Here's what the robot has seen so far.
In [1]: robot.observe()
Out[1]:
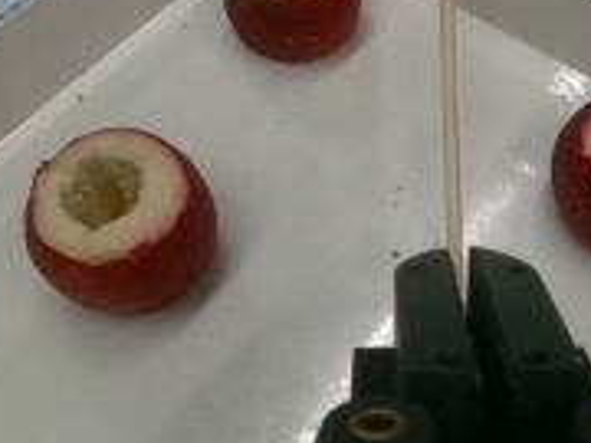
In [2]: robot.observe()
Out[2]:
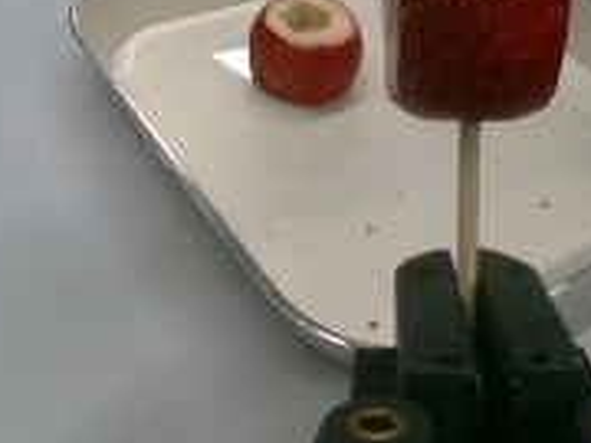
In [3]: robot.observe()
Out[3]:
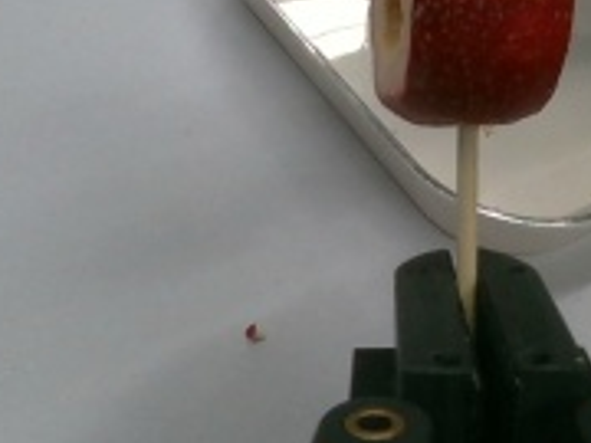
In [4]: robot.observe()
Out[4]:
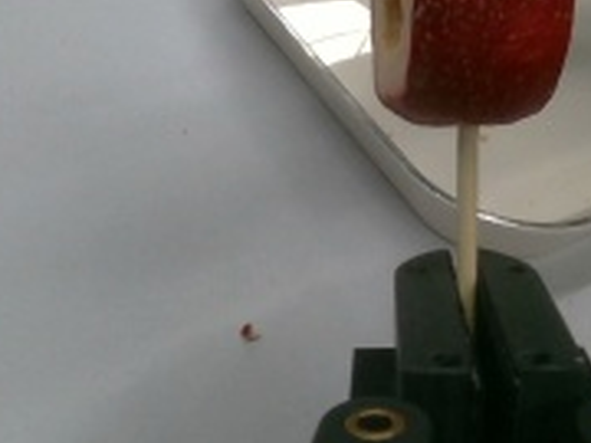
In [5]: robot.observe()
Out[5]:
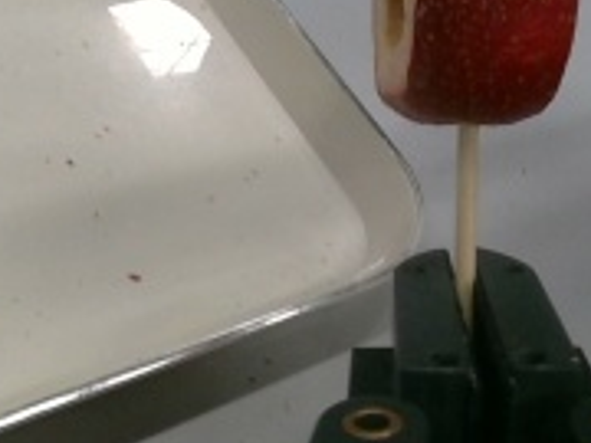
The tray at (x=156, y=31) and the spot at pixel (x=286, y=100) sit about 42 mm from each other.
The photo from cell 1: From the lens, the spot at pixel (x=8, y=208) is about 146 mm away.
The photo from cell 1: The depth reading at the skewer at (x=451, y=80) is 141 mm.
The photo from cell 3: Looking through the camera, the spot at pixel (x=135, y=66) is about 198 mm away.
